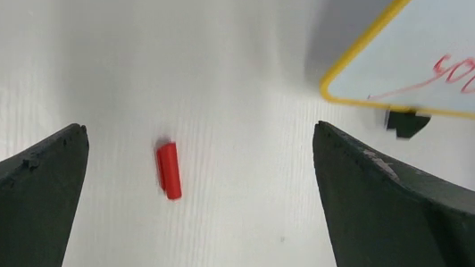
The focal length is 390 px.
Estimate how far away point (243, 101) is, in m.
0.305
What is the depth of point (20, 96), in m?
0.254
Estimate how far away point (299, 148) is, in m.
0.323
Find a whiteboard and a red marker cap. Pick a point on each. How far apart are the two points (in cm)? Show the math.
Whiteboard: at (463, 52), depth ≈ 26.3 cm
Red marker cap: at (167, 152), depth ≈ 27.9 cm
Offset in the image plane ≈ 21.7 cm
Depth offset = 27.9 − 26.3 = 1.6 cm
Distance = √(offset in the image plane² + depth offset²) = √(21.7² + 1.6²) = 21.8 cm
